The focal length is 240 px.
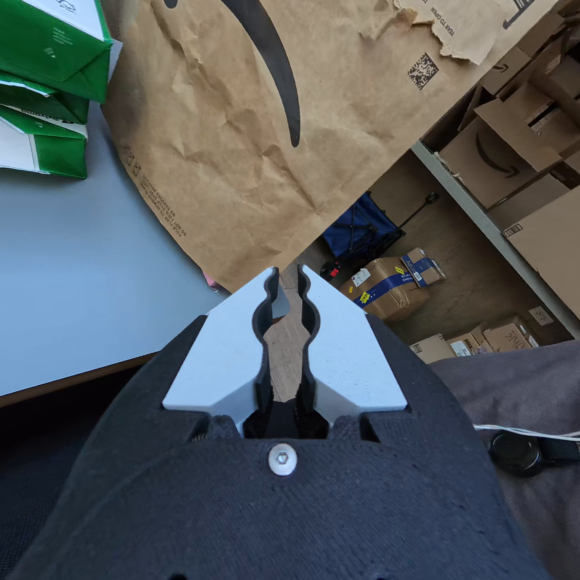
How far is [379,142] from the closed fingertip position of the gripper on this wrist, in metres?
0.18

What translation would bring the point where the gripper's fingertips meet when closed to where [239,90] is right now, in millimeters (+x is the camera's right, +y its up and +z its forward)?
(-52, 193, 100)

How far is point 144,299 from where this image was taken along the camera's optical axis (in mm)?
291

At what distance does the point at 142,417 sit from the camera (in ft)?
0.20

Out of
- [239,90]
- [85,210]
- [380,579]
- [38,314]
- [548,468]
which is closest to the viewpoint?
[380,579]

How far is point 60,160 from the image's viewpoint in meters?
0.29

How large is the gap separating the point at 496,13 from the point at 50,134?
431mm

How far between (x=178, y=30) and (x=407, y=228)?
6.962ft

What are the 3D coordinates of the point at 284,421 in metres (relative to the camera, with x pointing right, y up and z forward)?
(-0.008, -0.174, 0.320)

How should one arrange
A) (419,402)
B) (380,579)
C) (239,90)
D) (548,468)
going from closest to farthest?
(380,579), (419,402), (548,468), (239,90)

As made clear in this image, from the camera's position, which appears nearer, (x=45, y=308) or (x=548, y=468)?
(x=548, y=468)

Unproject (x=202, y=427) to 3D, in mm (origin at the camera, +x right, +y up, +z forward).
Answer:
(-22, -35, 62)

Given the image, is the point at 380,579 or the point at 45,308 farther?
the point at 45,308

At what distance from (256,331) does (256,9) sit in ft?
1.02

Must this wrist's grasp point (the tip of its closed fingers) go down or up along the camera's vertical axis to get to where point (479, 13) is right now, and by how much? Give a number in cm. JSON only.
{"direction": "up", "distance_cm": 20.1}

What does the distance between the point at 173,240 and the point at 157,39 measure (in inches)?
8.92

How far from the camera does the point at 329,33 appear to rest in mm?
218

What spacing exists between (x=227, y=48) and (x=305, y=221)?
0.616 ft

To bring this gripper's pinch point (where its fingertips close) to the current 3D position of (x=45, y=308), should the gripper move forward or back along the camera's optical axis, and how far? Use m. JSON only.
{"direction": "forward", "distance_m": 0.081}

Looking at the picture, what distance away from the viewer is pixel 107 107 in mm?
349

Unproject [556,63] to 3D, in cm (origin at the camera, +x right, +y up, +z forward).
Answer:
(172.6, 146.9, 157.7)

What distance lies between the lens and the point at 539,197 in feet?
5.59

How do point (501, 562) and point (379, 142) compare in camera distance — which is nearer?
point (501, 562)

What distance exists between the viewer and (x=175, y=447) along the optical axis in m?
0.06

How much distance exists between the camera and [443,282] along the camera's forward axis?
75.37 inches

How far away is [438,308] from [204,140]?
7.025 feet

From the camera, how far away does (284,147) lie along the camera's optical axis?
255 mm
